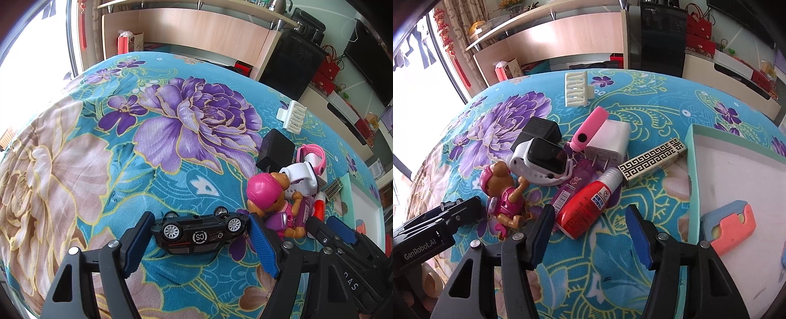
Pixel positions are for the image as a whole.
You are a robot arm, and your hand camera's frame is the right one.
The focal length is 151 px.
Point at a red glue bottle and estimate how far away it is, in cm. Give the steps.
Pixel: (587, 202)
Endpoints: (581, 189), (602, 212)
Size in the image = √((602 − 581)² + (212 − 189)²) = 31 px
Real size ≈ 2.6 cm
Depth = focal length × real size / size in the image = 151 × 2.6 / 31 = 12.7 cm
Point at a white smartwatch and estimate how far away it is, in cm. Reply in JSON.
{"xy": [540, 159], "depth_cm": 12.1}
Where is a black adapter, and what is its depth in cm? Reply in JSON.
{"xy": [540, 130], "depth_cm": 16.1}
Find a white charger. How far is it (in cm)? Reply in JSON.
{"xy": [609, 142], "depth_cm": 14.3}
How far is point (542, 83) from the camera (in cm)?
28.9
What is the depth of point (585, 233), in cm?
12.3
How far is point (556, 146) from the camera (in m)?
0.134
